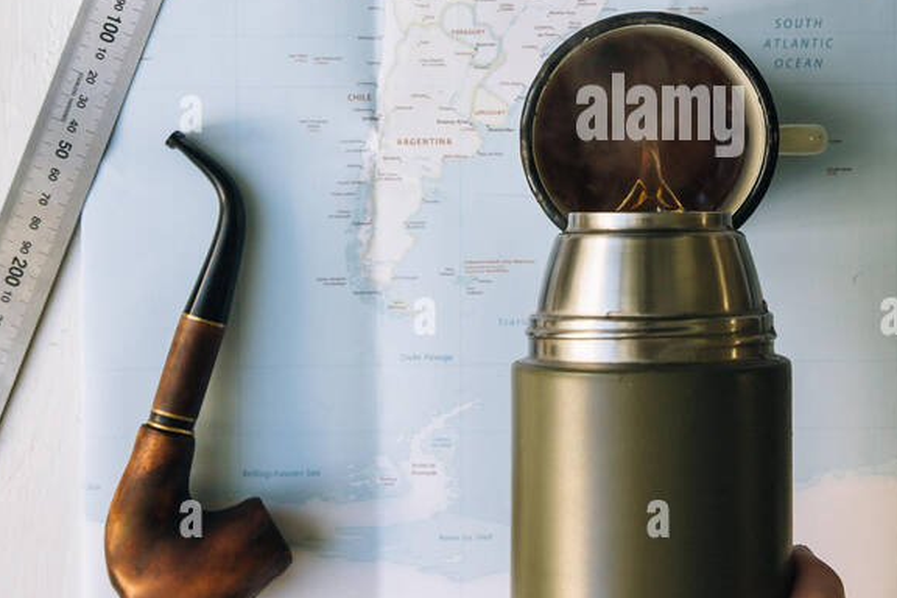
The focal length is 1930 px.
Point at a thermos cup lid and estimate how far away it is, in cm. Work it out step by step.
Pixel: (650, 122)
Edge pixels: (522, 122), (777, 122)
Span in the image = 777 − 522 = 255 px
Real span ≈ 9.0 cm
Distance = focal length × real span ÷ span in the image = 1930 × 9.0 ÷ 255 = 68.1 cm
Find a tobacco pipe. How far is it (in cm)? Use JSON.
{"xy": [151, 489], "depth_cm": 69.5}
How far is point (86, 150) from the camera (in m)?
0.72
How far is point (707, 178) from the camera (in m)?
0.68
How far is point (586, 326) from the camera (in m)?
0.58
